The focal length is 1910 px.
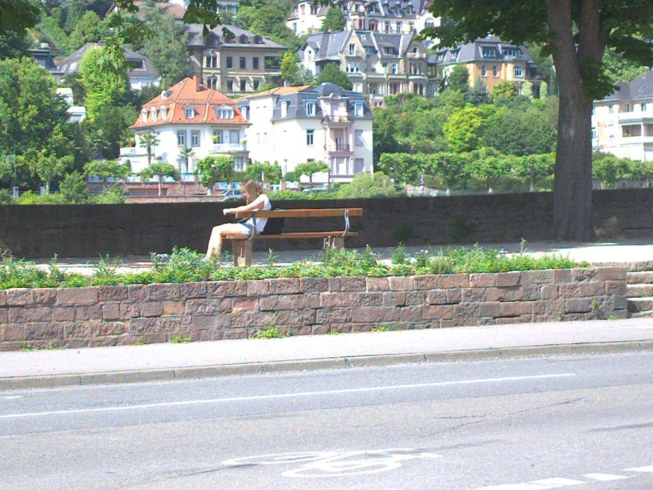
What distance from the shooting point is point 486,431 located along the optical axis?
42.6 ft

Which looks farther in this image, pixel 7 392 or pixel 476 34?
pixel 476 34

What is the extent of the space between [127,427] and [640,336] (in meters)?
10.7

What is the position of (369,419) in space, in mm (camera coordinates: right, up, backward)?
(303, -1229, -13557)

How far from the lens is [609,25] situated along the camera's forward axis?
3447 centimetres

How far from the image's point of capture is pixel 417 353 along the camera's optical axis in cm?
2038

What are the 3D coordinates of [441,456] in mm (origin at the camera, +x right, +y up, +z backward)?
(700, -1281, -11654)

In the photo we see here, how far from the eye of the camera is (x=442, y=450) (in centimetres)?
1206

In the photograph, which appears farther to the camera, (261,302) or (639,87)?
(639,87)

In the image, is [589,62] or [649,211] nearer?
[589,62]

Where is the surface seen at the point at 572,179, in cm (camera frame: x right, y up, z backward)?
(443, 117, -3454)

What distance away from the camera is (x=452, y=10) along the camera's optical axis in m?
38.7

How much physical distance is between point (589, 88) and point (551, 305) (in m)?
10.4

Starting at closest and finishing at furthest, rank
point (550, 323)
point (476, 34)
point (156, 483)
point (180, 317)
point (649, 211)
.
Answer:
point (156, 483), point (180, 317), point (550, 323), point (649, 211), point (476, 34)

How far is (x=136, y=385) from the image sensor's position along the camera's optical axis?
59.3ft

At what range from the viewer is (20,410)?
1487 cm

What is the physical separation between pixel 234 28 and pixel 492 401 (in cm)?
1380

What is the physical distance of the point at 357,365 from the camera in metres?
19.7

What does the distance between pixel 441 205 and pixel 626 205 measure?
11.8 feet

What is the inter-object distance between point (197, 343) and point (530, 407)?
323 inches

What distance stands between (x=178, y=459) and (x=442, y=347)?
31.5 ft

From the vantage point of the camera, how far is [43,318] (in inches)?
826

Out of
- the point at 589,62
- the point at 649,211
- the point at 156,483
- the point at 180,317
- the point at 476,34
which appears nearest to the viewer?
the point at 156,483
